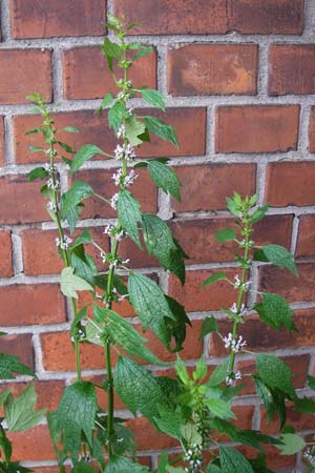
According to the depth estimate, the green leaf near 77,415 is 0.988 meters from the camera.
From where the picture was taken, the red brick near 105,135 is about 1.215 meters away.
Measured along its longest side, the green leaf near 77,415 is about 0.086 meters.
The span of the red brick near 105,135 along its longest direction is 0.253 meters.
